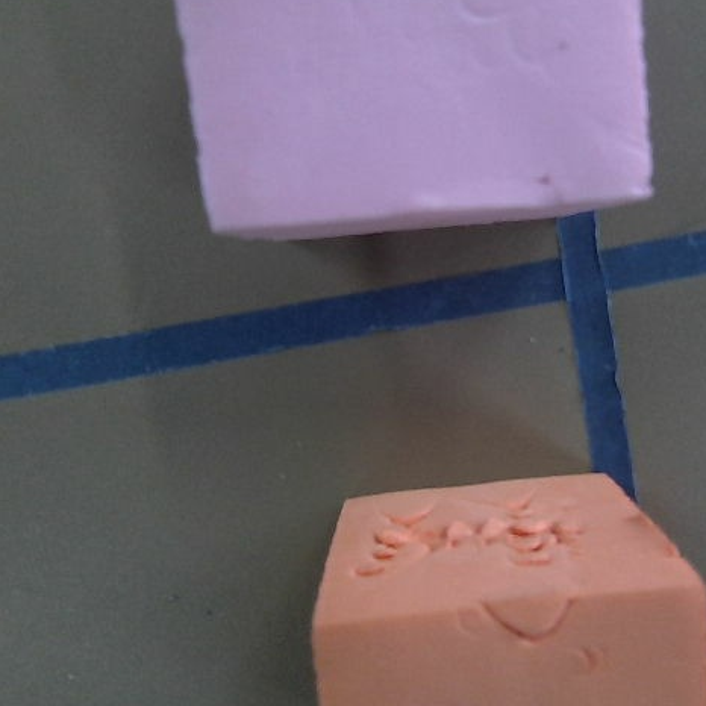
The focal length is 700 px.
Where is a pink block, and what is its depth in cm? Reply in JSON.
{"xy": [361, 106], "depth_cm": 9.4}
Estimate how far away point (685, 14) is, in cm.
15.3
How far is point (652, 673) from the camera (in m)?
0.105
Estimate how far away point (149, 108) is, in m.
0.145
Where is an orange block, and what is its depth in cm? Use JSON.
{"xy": [529, 591], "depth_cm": 10.6}
